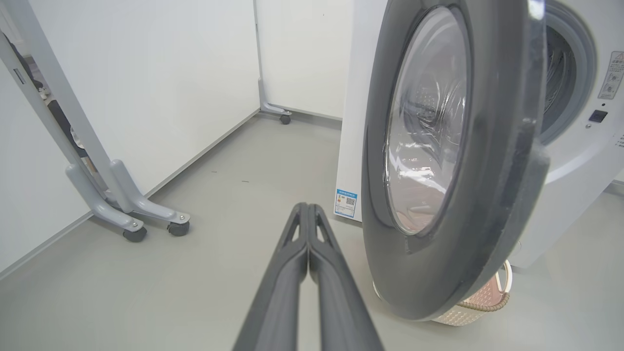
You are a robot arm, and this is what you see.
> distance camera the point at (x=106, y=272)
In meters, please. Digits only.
0.520
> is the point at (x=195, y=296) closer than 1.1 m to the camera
yes
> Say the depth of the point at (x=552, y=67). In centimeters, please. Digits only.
38.8
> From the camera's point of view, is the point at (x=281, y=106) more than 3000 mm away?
no
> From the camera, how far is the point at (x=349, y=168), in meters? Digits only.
0.659
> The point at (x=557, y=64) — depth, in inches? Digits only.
14.9
